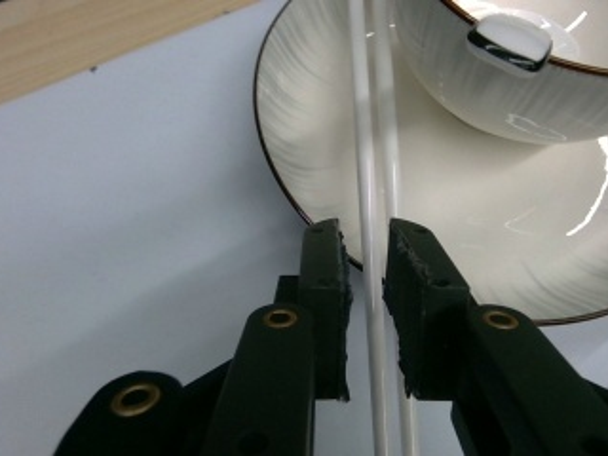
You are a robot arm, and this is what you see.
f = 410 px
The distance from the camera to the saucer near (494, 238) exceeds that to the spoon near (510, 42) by seven centimetres.
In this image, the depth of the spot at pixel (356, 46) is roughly eighteen centimetres.
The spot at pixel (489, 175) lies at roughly seventeen centimetres from the camera.
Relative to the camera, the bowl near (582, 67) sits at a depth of ten centimetres.
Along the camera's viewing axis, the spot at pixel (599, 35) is sixteen centimetres out.
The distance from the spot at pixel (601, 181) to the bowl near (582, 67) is eight centimetres.
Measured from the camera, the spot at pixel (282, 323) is seven centimetres away.
